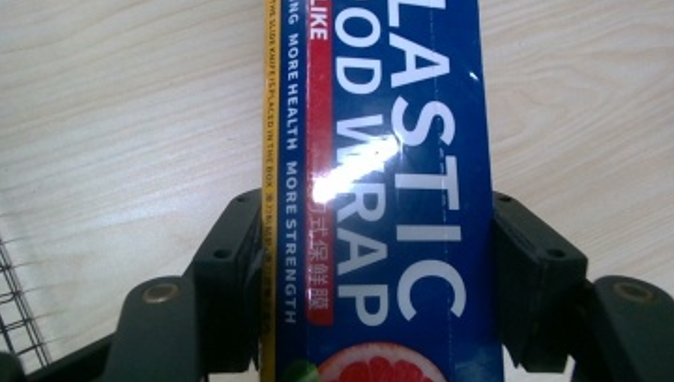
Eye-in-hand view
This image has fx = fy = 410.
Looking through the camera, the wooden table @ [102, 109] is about 20.3 cm away.
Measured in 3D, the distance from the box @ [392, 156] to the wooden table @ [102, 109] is 17.9 cm.
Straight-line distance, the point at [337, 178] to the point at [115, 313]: 17.0 cm.
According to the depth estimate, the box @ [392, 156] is 8.6 cm from the camera.
